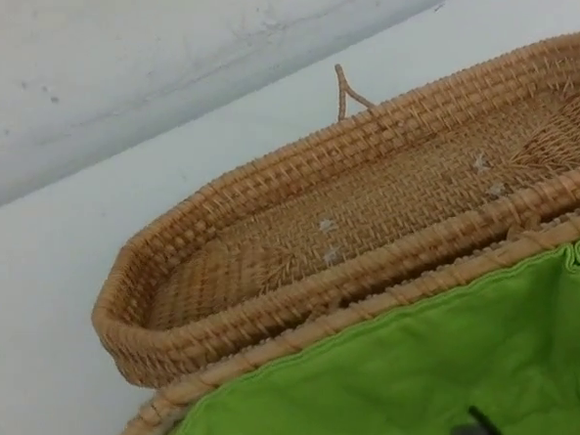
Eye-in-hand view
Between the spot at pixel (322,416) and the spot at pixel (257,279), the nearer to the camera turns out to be the spot at pixel (322,416).
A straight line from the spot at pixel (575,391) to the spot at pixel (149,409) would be 6 inches long.
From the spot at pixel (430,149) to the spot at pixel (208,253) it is 4 inches.
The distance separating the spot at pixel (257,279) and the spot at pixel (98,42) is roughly 10 inches.
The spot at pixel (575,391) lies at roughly 12 inches from the camera.
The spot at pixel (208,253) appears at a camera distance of 15 inches.
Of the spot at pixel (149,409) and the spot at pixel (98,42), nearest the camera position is the spot at pixel (149,409).
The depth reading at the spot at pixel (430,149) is 15 inches.
